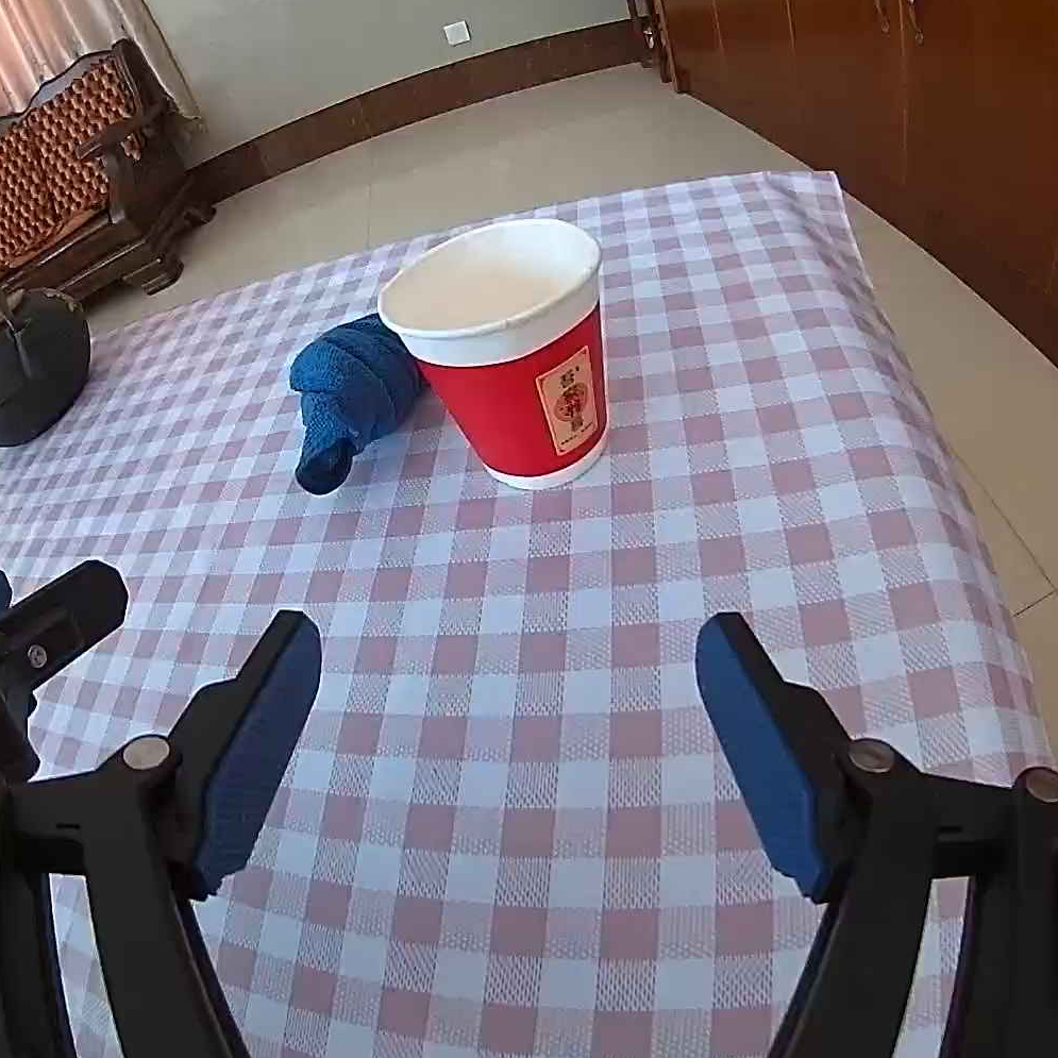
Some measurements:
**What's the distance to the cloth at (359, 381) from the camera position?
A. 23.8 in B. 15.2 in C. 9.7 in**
C

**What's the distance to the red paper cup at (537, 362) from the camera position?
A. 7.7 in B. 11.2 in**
A

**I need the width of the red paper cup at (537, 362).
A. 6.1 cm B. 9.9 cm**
A

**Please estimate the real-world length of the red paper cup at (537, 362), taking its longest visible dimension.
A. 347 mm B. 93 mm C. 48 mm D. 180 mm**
B

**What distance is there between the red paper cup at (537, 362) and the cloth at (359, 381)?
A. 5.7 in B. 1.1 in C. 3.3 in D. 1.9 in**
C

